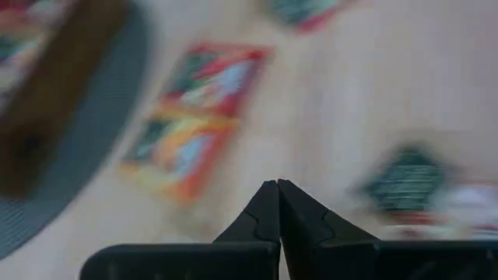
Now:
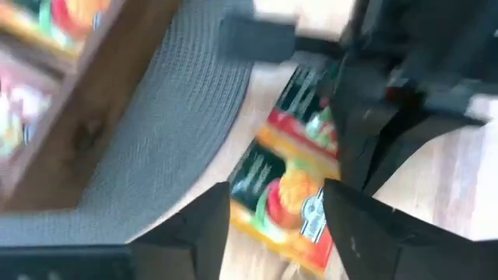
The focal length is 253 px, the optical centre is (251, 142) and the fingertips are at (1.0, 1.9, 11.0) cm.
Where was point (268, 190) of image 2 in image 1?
[152, 148]
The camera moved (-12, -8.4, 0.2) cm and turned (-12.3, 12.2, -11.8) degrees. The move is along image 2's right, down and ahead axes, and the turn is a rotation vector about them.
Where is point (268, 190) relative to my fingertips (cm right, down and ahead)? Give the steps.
Match in image 1: (152, 148)
Lens distortion: small
With the camera's turn undone = (152, 148) rotated by (12.3, -12.2, 11.8) degrees = (86, 61)
Shift in x = 86 − 268 = -182 px
Pixels from centre = 86 − 251 = -165 px
Depth = (focal length × move right − pixels from centre × move ahead) ÷ shift = (253 × (-12) − (-165) × 0.2) ÷ (-182) = (-3036 − (-33)) ÷ (-182) = -3003 ÷ (-182) = 16.5 cm
Right of the camera = (x − centre x) × depth ÷ focal length = (268 − 251) × 16.5 ÷ 253 = 1.1 cm
Down from the camera = (y − centre y) × depth ÷ focal length = (190 − 142) × 16.5 ÷ 253 = 3.1 cm
Offset = (right, down, depth) − fingertips = (1.1, 3.1, 16.5) − (1.0, 1.9, 11.0) = (0.1, 1.2, 5.5) cm
Between the fingers? no
